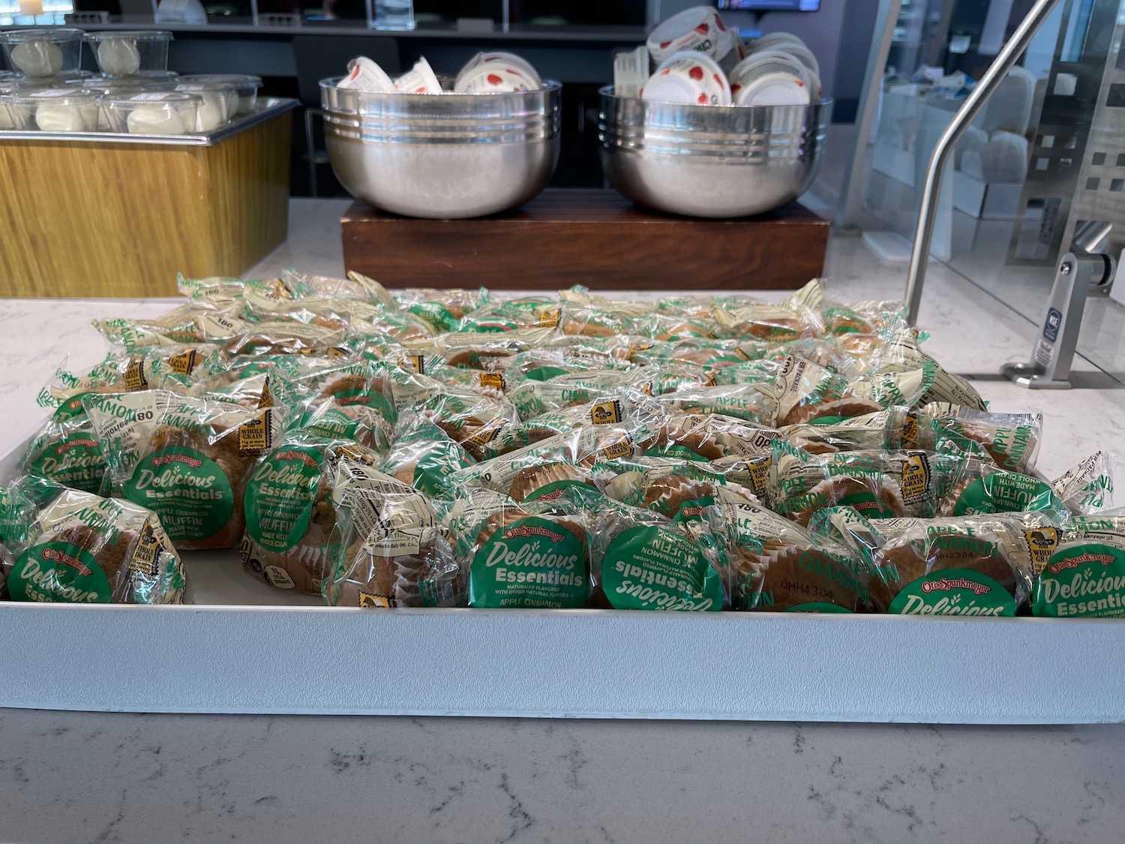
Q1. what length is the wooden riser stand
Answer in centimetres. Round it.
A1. Approximately 54 cm.

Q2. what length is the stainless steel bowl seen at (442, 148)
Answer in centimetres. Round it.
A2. Approximately 24 cm.

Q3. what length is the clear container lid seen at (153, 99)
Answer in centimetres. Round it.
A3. Approximately 10 cm.

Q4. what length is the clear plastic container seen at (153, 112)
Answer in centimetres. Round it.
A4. Approximately 10 cm.

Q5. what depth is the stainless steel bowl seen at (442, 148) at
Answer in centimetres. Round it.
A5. 130 cm, roughly.

